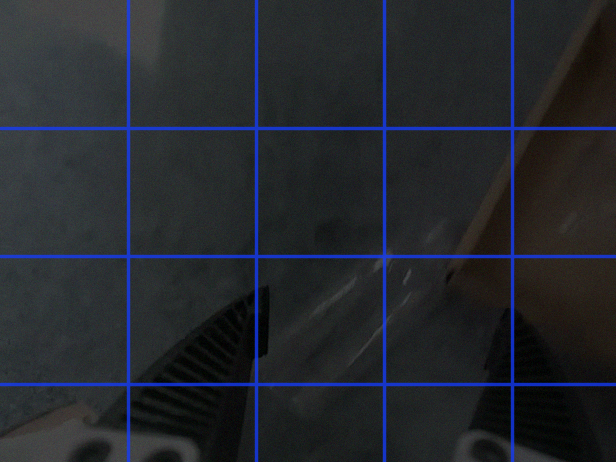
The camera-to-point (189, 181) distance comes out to 27.6 cm.
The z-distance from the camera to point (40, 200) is 29.9 cm.
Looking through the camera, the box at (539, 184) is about 22.7 cm away.
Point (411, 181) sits 24.3 cm from the camera.
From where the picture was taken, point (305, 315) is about 23.3 cm away.
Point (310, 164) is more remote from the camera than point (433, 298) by 3.8 cm.
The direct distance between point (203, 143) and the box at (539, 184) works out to 20.0 cm.
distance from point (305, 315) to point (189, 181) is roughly 11.5 cm
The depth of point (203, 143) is 28.2 cm.
